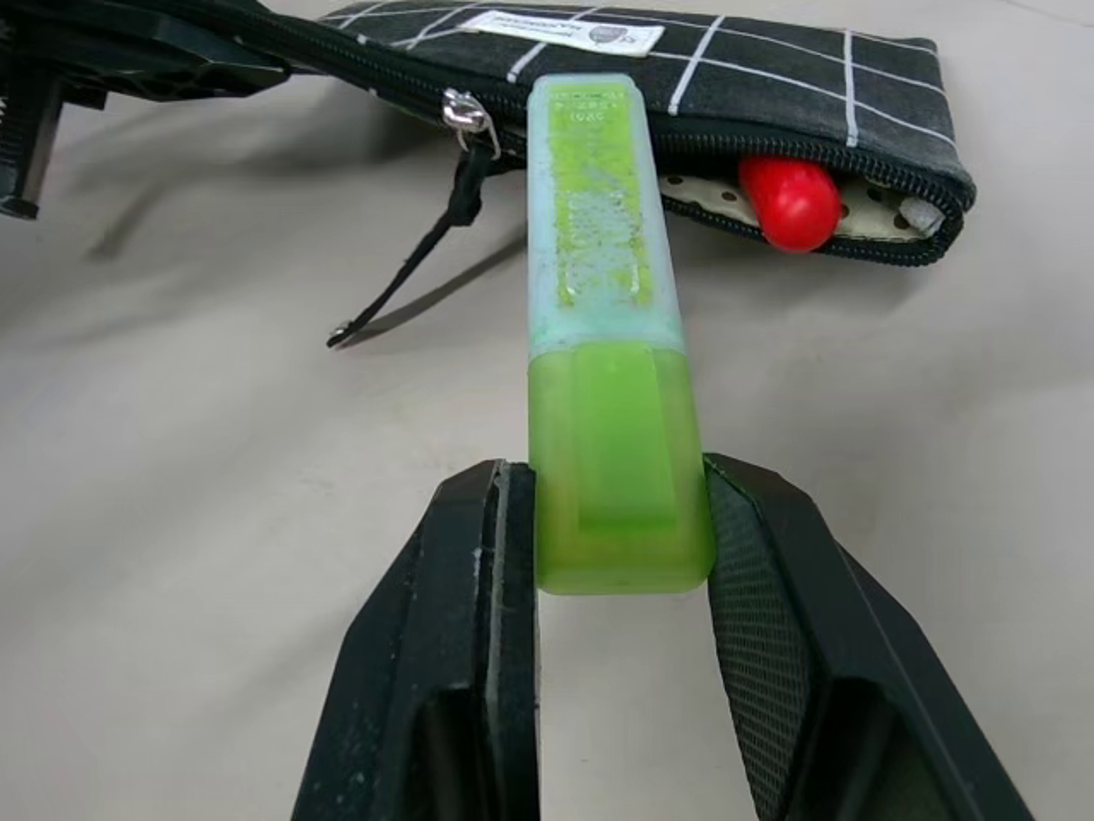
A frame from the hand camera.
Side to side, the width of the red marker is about 1.9 cm.
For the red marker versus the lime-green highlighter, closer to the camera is the lime-green highlighter.
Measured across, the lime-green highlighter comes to 2.3 cm.
